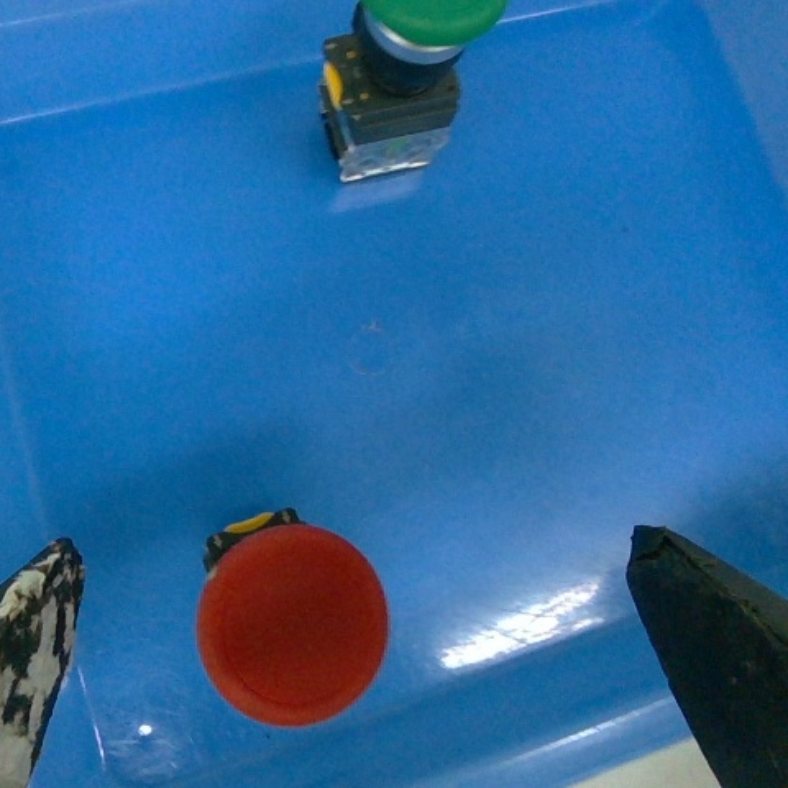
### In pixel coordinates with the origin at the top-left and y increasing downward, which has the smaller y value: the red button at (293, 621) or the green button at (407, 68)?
the green button

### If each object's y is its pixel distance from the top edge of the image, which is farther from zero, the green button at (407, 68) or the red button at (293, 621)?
the red button

